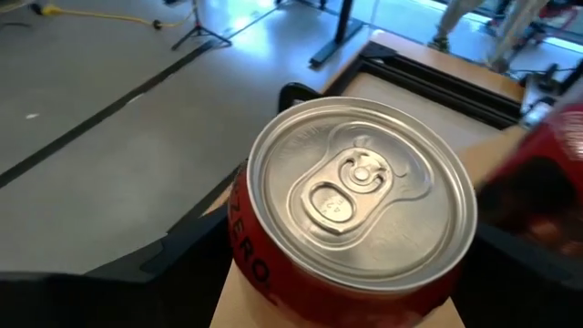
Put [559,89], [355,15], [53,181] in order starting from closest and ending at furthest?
[559,89] → [53,181] → [355,15]

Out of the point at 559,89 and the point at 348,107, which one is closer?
the point at 348,107

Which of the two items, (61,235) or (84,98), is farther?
(84,98)

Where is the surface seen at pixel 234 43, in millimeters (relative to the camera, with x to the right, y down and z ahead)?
(-417, -867, 2053)

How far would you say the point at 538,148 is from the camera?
4.47 inches

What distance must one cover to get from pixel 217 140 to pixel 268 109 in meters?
0.35

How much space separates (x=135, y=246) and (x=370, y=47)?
3.667ft

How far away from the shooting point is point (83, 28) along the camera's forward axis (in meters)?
2.01

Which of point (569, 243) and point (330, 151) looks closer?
point (330, 151)

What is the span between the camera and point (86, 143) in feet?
4.74

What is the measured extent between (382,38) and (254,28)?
1.80 metres

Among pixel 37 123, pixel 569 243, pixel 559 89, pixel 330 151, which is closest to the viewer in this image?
pixel 330 151

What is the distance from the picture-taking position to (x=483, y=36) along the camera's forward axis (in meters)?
2.40

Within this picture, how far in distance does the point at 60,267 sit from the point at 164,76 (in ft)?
3.81

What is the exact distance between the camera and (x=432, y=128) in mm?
479

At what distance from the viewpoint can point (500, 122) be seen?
0.49 meters

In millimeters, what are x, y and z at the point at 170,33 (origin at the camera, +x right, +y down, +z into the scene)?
(-868, -943, 2058)

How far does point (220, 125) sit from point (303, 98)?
47.33 inches

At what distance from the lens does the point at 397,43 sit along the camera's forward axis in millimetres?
622

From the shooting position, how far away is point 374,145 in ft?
0.29

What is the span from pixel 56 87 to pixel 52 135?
38.8 cm

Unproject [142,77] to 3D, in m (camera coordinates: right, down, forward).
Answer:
(-0.913, -0.538, 1.762)

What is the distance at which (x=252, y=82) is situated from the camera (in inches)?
71.62
